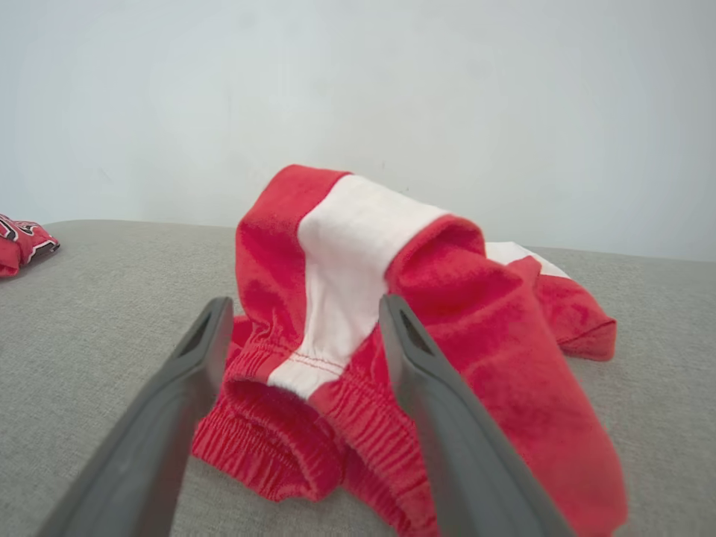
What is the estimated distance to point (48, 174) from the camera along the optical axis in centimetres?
71.2

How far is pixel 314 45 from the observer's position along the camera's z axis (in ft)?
1.59

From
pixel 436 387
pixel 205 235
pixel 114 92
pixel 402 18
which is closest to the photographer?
pixel 436 387

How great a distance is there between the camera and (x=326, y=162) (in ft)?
1.80

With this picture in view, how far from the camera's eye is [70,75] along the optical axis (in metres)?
0.60

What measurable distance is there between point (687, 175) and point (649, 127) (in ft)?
0.24

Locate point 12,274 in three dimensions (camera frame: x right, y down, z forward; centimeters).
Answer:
(-33.2, 0.4, 30.9)

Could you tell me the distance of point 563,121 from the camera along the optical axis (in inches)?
17.92

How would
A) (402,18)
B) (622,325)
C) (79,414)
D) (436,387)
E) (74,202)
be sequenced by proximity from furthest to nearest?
(74,202) → (402,18) → (622,325) → (79,414) → (436,387)

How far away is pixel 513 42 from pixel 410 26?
11.7cm

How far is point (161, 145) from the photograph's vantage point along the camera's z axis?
61.0cm

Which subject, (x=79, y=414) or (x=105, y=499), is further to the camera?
(x=79, y=414)

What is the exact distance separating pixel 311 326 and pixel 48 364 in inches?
7.80

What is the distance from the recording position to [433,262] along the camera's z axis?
117 millimetres

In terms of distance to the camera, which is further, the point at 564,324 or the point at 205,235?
the point at 205,235

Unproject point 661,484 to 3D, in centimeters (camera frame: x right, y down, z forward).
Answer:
(12.0, 8.5, 14.2)

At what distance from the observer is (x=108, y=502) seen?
49 mm

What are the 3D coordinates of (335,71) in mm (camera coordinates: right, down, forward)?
(-30, -258, 493)

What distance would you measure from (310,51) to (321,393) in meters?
0.50

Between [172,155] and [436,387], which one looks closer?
[436,387]

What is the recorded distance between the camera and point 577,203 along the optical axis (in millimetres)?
489

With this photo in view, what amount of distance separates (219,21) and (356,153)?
0.853 ft
